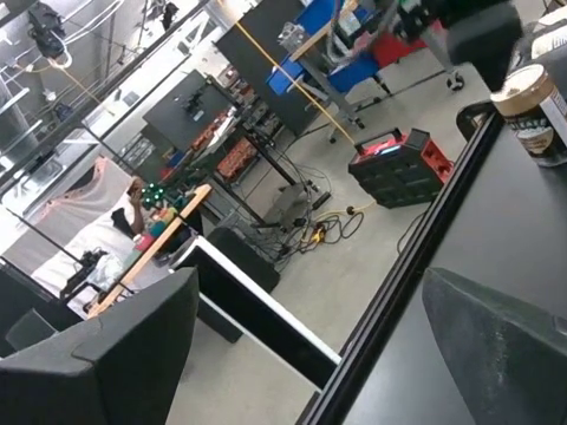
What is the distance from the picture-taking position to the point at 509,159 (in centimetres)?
54.0

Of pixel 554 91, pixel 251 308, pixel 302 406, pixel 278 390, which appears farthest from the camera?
pixel 278 390

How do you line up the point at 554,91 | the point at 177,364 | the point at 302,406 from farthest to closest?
the point at 302,406 > the point at 554,91 > the point at 177,364

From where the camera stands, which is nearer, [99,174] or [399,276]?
[399,276]

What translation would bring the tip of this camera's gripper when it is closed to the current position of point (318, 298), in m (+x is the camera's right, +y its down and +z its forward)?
(0.200, 0.495, 2.194)

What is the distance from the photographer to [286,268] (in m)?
2.896

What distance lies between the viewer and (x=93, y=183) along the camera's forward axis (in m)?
3.495

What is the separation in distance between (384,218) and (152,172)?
231.8cm

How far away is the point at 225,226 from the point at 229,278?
4.737ft

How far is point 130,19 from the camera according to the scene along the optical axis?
13.784ft

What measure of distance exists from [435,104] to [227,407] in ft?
8.552

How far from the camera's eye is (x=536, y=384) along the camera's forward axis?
0.067 meters

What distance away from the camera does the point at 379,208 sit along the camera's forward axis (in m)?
2.509

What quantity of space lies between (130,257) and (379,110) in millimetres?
2709

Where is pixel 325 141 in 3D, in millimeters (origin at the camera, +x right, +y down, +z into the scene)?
(483, -826, 4451)

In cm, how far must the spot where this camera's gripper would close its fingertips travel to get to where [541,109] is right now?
44.1

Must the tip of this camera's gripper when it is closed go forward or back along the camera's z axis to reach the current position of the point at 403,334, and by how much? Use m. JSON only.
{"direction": "forward", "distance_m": 0.347}

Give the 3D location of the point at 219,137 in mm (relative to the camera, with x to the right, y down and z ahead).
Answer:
(-538, -625, 3192)

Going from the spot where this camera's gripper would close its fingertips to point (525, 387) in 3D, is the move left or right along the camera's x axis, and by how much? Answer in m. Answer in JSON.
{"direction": "right", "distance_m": 0.035}

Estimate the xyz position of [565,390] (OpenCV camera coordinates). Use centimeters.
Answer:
(4.5, 2.8, 6.1)

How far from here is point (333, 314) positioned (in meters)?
2.081

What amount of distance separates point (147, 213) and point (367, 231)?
1750mm

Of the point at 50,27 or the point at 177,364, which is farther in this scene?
the point at 50,27

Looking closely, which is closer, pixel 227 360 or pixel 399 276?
pixel 399 276

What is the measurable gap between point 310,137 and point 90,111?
263.0 cm

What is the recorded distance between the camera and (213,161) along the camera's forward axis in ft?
10.726

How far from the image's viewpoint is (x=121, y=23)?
4143 mm
